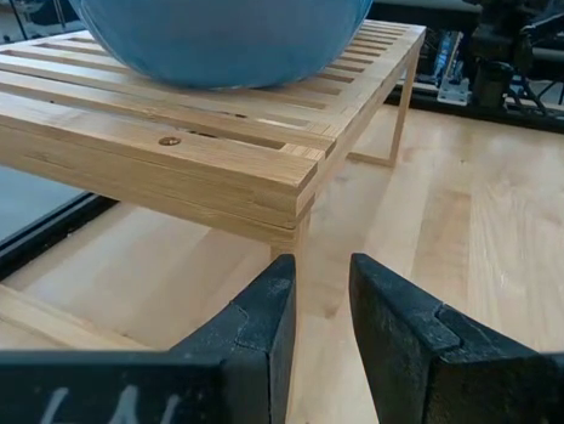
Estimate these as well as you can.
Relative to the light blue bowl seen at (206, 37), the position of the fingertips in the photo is lower.
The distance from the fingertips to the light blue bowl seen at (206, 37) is 12.3 centimetres.
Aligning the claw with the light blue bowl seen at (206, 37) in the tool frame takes 4.7 centimetres to the left and 6.8 centimetres up.
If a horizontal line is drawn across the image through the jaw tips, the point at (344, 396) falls below it.
